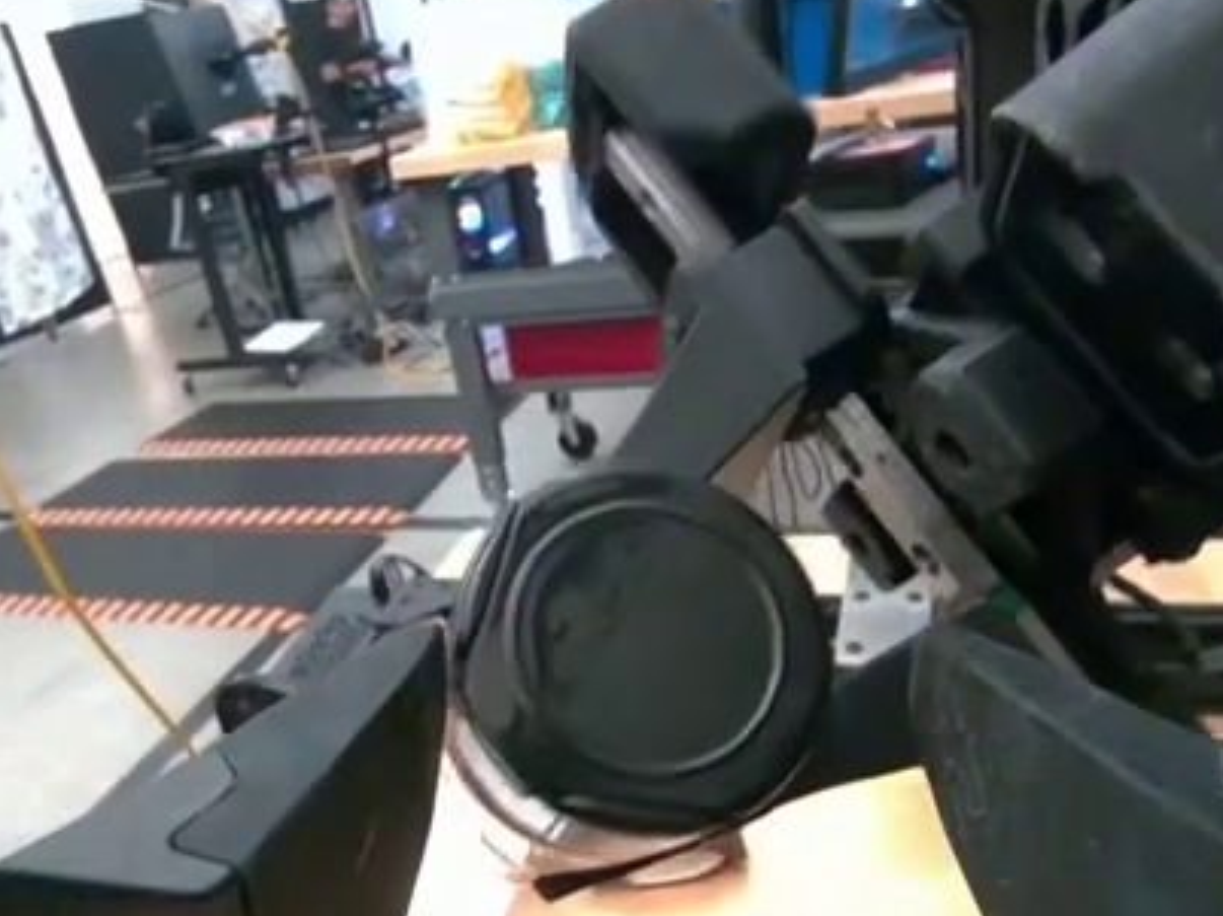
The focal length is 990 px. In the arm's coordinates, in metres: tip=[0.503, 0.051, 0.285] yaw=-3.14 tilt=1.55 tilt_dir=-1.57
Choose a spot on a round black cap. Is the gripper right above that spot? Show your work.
Round black cap: at (634, 652)
Going straight down, the gripper lands at: (676, 683)
Error right in the picture ≈ -0.004 m
Error up in the picture ≈ -0.003 m
Picture right, in the arm's axes = (cos(yaw), sin(yaw)) = (cos(-3.14), sin(-3.14)) = (-1.000, -0.002)
Picture up, in the arm's axes = (-sin(yaw), cos(yaw)) = (0.002, -1.000)
Move = error right × picture right + error up × picture up = -0.004 × (-1.000, -0.002) + (-0.003) × (0.002, -1.000) = (0.004, 0.003) m
Goal = tip + move = (0.503, 0.051) + (0.004, 0.003) = (0.507, 0.054) m
Length of the move = √(0.004² + 0.003²) = 0.005 m
Lined up (within 0.02 m)? 0.005 < 0.02, so yes
